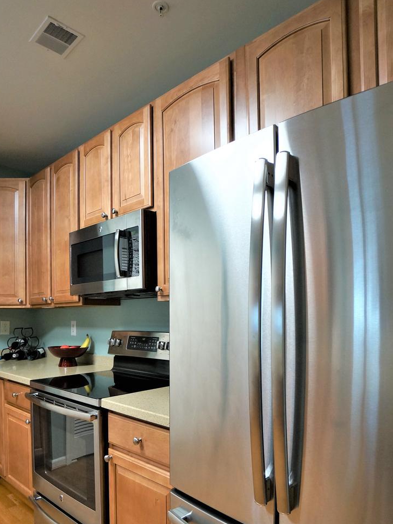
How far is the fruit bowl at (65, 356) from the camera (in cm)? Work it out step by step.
Edge pixels: (48, 350), (87, 350)
Physical size ~ 31.2 cm
Size in the image = 87 - 48 = 39 px
Focal length ~ 350 px
Depth = focal length * physical size / size in the image = 350 * 31.2 / 39 = 280.0 cm
